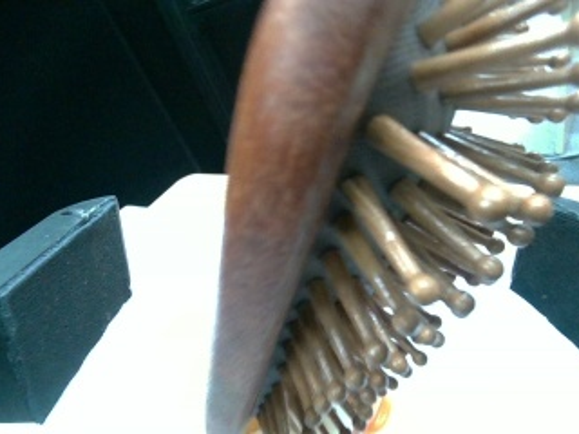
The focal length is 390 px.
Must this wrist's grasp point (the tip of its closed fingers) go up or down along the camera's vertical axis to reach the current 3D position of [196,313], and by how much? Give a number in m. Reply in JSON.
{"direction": "down", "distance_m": 0.072}

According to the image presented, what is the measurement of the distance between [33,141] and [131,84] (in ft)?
1.032

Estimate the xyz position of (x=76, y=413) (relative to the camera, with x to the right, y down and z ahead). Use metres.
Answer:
(-0.151, 0.140, 0.279)

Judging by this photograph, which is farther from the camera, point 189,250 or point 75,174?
point 75,174

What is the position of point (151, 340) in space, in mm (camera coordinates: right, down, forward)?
(-109, 98, 311)

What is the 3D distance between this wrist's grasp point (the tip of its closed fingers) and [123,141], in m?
1.196

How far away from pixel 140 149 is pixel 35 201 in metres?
0.321

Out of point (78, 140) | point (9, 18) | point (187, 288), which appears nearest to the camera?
point (187, 288)

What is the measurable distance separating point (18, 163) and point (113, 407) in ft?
3.155

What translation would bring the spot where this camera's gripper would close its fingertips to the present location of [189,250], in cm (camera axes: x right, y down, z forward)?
(-11.0, 2.7, 28.2)

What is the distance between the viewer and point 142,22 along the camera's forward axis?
1.118m

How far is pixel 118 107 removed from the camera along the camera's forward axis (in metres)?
1.145

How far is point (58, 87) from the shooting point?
1022 mm

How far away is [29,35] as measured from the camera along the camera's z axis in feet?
3.130

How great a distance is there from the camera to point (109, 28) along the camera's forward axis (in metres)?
1.089

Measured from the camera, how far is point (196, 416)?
0.244m

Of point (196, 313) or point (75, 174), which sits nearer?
point (196, 313)

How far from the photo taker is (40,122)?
1010 millimetres

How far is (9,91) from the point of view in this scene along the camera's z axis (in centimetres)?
95.0

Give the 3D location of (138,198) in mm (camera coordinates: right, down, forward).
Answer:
(-473, -60, 1236)

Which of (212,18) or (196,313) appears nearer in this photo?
(196,313)

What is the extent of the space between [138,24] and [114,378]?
3.636 ft

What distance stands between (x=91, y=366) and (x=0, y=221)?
916 mm

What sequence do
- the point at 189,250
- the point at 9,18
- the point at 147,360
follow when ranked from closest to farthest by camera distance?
the point at 147,360
the point at 189,250
the point at 9,18

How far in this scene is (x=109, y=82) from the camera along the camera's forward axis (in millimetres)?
1113

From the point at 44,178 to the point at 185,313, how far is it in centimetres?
94.0
